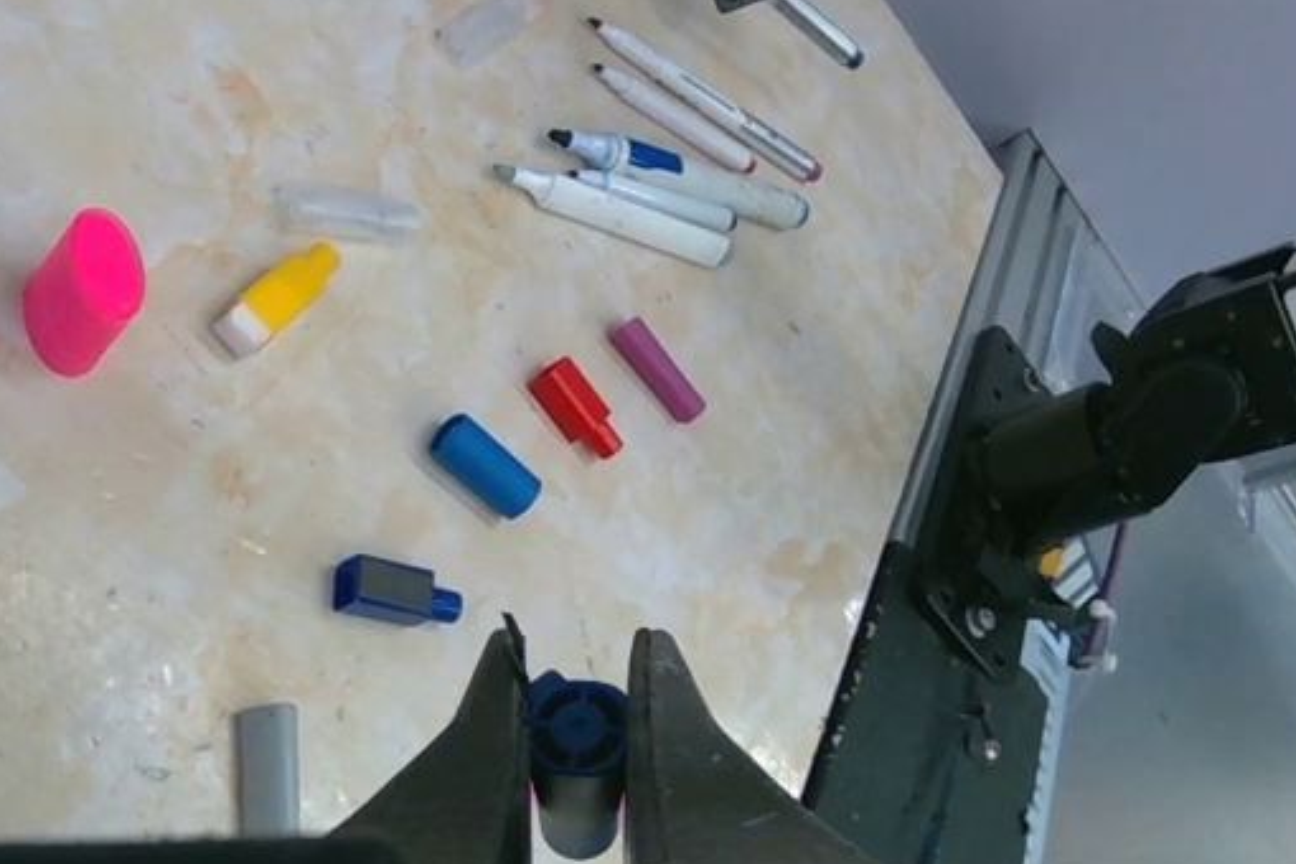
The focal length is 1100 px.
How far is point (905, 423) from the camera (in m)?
0.50
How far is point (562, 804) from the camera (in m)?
0.12
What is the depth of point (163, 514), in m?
0.25
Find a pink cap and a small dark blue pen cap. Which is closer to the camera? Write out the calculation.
Pink cap: at (85, 296), depth ≈ 22.5 cm
Small dark blue pen cap: at (473, 456), depth ≈ 30.5 cm
Compare the depths: 22.5 < 30.5
Closer: pink cap
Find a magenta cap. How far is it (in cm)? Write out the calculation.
Location: (631, 336)
Edge pixels: (620, 323), (695, 416)
Size in the image = √((695 - 620)² + (416 - 323)²) = 119 px
Real size ≈ 4.1 cm
Depth = focal length · real size / size in the image = 1100 · 4.1 / 119 = 37.9 cm
